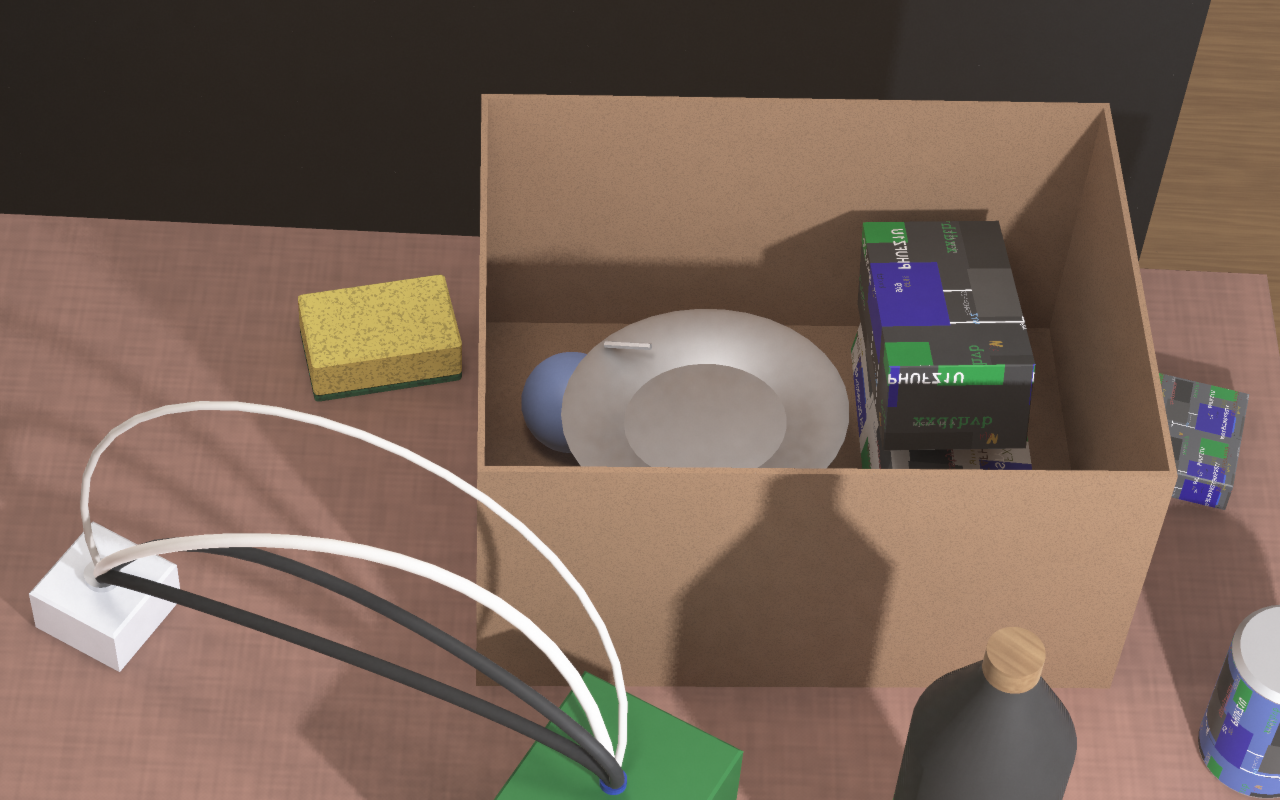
[request] camera to the sponge located at (380, 337) distance pls
Use a full sentence.
[reply] Relative to the camera, the sponge located at (380, 337) sits at a depth of 190 cm.
[request] camera to the box located at (944, 336) distance pls
Use a full sentence.
[reply] Relative to the camera, the box located at (944, 336) sits at a depth of 176 cm.
[request] camera to the spot at (854, 541) distance pls
Use a full sentence.
[reply] Relative to the camera, the spot at (854, 541) sits at a depth of 167 cm.
[request] camera to the plate located at (706, 396) distance pls
Use a full sentence.
[reply] Relative to the camera, the plate located at (706, 396) sits at a depth of 183 cm.
[request] camera to the spot at (882, 571) distance pls
Use a full sentence.
[reply] Relative to the camera, the spot at (882, 571) sits at a depth of 169 cm.
[request] camera to the spot at (1161, 313) distance pls
Use a full sentence.
[reply] Relative to the camera, the spot at (1161, 313) sits at a depth of 200 cm.
[request] i need the depth for the spot at (1072, 395)
Use a full sentence.
[reply] The camera sees the spot at (1072, 395) at a depth of 190 cm.
[request] how far between the box located at (944, 336) and the plate located at (706, 396)
Use a full sentence.
[reply] The estimated distance from the plate located at (706, 396) to the box located at (944, 336) is 17 cm.
